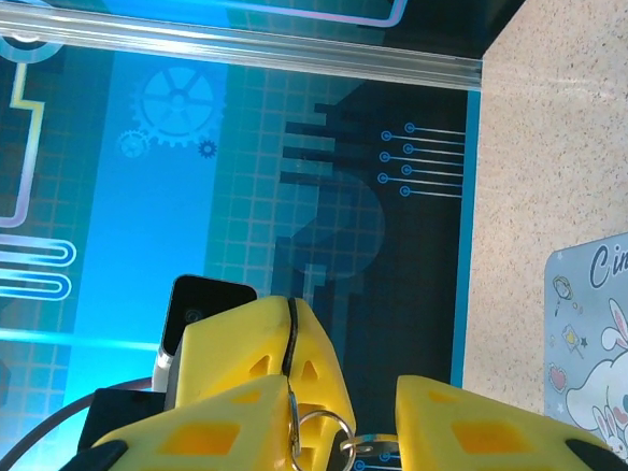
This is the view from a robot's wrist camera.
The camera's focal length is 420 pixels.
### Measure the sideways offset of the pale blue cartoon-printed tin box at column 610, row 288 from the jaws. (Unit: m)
Right: 0.140 m

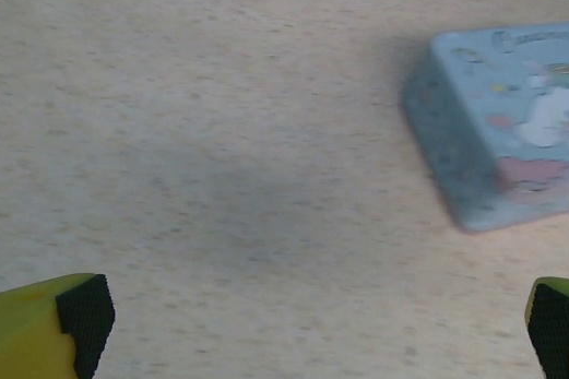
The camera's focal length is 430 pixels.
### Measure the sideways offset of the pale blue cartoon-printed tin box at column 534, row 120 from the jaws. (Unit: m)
Right: 0.137 m

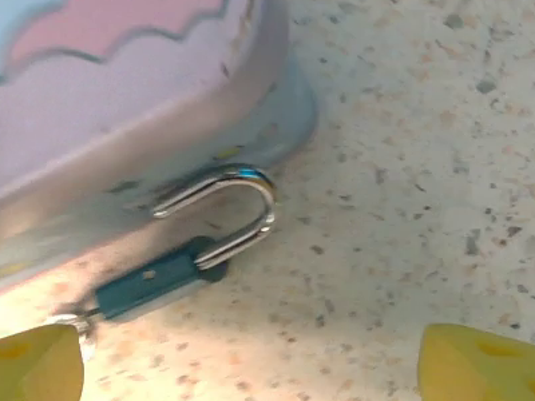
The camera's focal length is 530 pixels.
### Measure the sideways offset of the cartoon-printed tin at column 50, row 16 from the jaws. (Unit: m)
Left: 0.025 m

